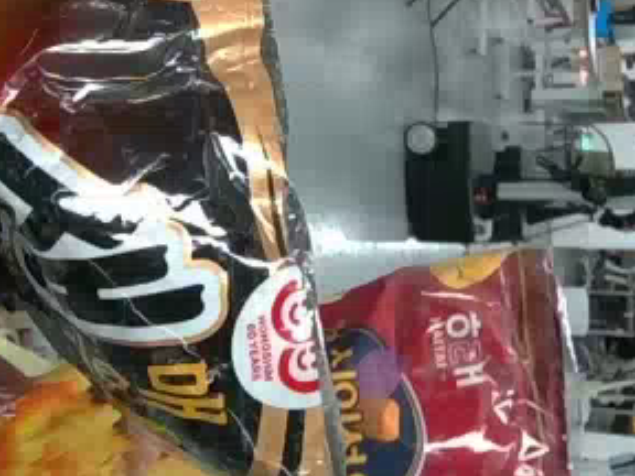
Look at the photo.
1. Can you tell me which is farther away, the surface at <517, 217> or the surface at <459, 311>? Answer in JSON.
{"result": "surface at <517, 217>"}
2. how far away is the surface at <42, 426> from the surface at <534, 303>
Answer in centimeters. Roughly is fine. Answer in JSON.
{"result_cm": 16}
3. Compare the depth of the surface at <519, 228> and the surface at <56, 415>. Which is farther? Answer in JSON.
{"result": "surface at <519, 228>"}
